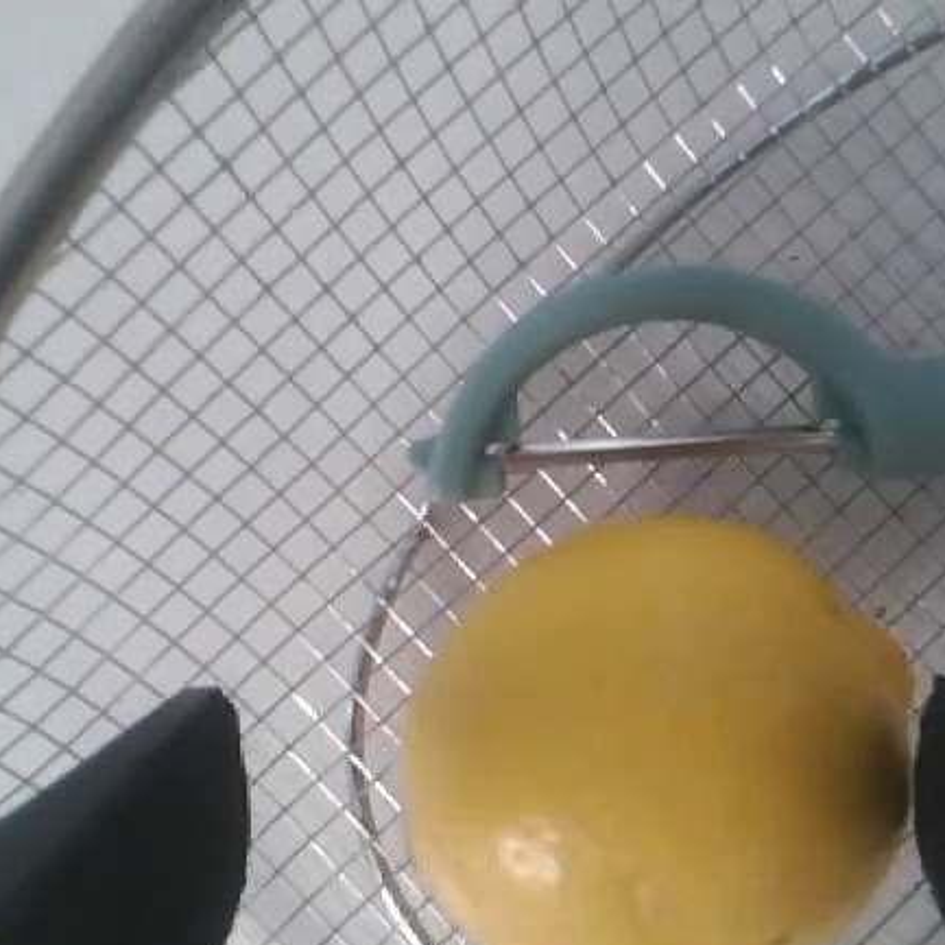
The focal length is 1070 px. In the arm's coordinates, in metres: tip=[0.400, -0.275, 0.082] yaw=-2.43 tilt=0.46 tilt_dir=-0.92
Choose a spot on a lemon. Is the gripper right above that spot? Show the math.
Lemon: at (649, 754)
Where the gripper would land: (583, 761)
Error right in the image ≈ 0.006 m
Error up in the image ≈ 0.003 m
Image right, in the arm's axes = (cos(yaw), sin(yaw)) = (cos(-2.43), sin(-2.43)) = (-0.757, -0.653)
Image up, in the arm's axes = (-sin(yaw), cos(yaw)) = (0.653, -0.757)
Move = error right * image right + error up * image up = 0.006 * (-0.757, -0.653) + 0.003 * (0.653, -0.757) = (-0.003, -0.006) m
New position = tip + move = (0.400, -0.275) + (-0.003, -0.006) = (0.397, -0.281) m
Length of the move = sqrt((-0.003)^2 + (-0.006)^2) = 0.007 m
Lined up (within 0.02 m)? 0.007 < 0.02, so yes
